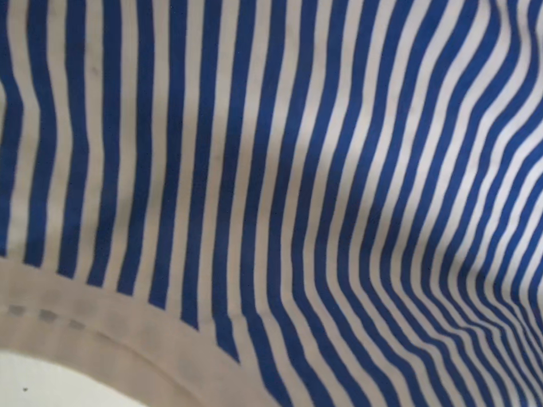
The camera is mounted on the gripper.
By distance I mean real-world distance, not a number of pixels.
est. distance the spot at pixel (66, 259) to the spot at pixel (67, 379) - 2.3in
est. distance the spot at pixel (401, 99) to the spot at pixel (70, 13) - 4.1in
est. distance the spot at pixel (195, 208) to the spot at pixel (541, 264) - 5.9in
